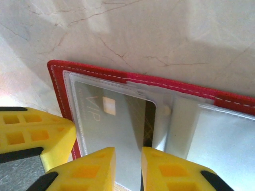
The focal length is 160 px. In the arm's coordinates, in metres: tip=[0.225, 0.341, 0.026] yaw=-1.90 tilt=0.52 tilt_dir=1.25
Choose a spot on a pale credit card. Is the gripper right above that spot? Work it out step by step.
Pale credit card: pixel (115, 123)
Going straight down, the gripper lands at: (135, 145)
Error right in the picture ≈ -0.014 m
Error up in the picture ≈ 0.012 m
Picture right, in the arm's axes = (cos(yaw), sin(yaw)) = (cos(-1.90), sin(-1.90)) = (-0.323, -0.946)
Picture up, in the arm's axes = (-sin(yaw), cos(yaw)) = (0.946, -0.323)
Move = error right × picture right + error up × picture up = -0.014 × (-0.323, -0.946) + 0.012 × (0.946, -0.323) = (0.016, 0.009) m
Goal = tip + move = (0.225, 0.341) + (0.016, 0.009) = (0.241, 0.350) m
Distance to move = √(0.016² + 0.009²) = 0.018 m
Lined up (within 0.02 m)? 0.018 < 0.02, so yes
